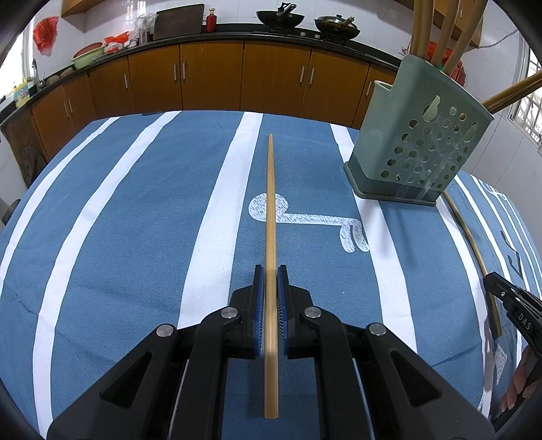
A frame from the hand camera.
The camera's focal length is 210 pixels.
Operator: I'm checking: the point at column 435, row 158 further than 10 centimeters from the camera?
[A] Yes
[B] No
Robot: A
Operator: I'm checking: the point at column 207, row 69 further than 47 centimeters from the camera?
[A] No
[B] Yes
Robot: B
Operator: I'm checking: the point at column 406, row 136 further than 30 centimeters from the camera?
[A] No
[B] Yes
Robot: A
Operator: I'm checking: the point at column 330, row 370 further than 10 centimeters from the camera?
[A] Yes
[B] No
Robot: B
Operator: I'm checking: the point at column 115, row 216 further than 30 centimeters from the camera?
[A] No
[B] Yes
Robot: A
